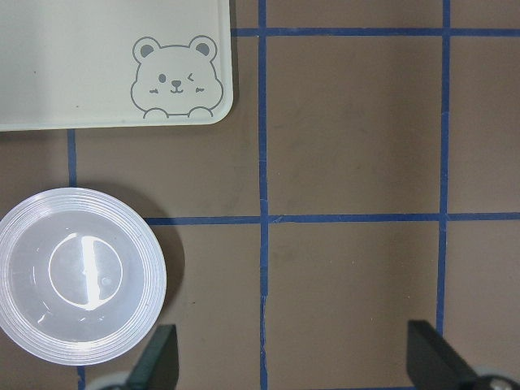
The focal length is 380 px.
**Question:** L/R offset to the white round plate seen at (84, 271) from the tips?
**Answer:** left 24.2 cm

**Question:** Tool tip moves 10 cm along its heading. Still short of the white round plate seen at (84, 271) afterwards? True or false?
**Answer:** true

